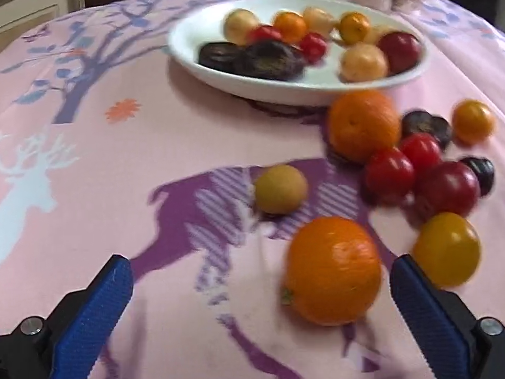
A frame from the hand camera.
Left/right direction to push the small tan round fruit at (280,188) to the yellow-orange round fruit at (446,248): right.
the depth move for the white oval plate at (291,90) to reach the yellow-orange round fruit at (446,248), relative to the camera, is closer
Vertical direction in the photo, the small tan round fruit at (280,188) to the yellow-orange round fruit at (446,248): down.
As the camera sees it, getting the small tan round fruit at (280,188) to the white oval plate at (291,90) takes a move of 10 millimetres right, 62 millimetres up and 40 millimetres forward.
